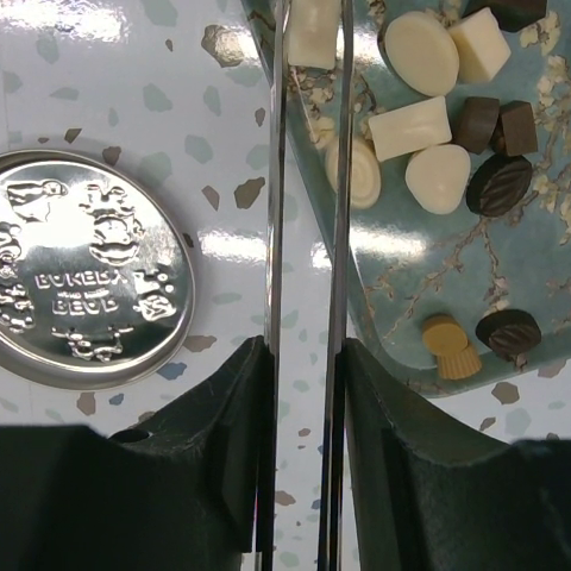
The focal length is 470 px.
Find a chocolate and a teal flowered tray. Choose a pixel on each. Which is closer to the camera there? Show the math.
Chocolate: at (441, 131), depth ≈ 21.9 cm
Teal flowered tray: at (562, 274), depth ≈ 27.1 cm
Depths: 21.9 < 27.1
Answer: chocolate
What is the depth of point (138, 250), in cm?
25.6
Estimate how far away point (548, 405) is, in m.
0.316
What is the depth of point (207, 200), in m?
0.249
